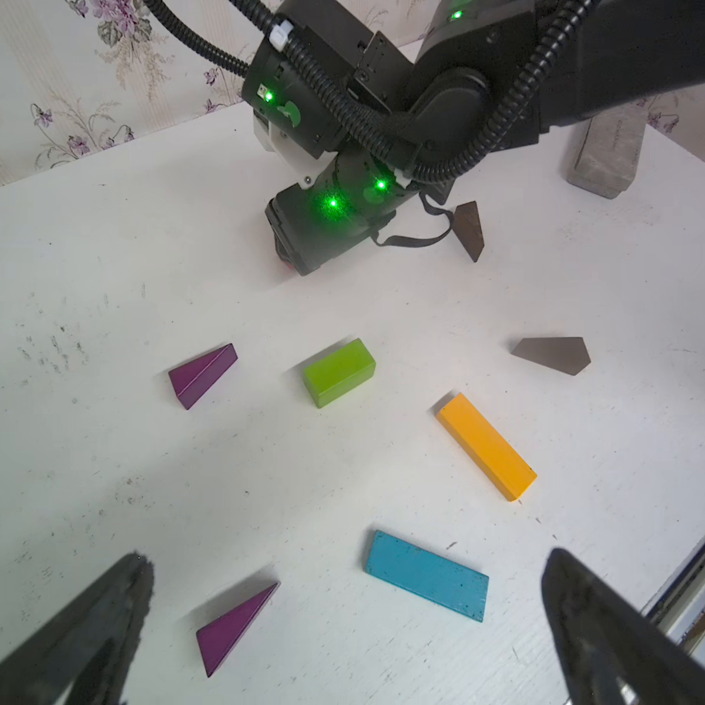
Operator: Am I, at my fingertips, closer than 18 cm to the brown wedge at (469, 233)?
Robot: no
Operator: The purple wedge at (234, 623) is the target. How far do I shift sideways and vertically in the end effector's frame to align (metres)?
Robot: Shift 0.08 m to the left and 0.19 m down.
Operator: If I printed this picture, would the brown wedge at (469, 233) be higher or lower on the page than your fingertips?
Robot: The brown wedge at (469, 233) is higher in the picture.
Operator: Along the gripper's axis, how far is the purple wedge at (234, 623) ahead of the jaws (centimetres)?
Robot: The purple wedge at (234, 623) is 10 cm ahead.
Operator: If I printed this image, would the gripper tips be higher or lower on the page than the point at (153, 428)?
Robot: The gripper tips are lower in the image.
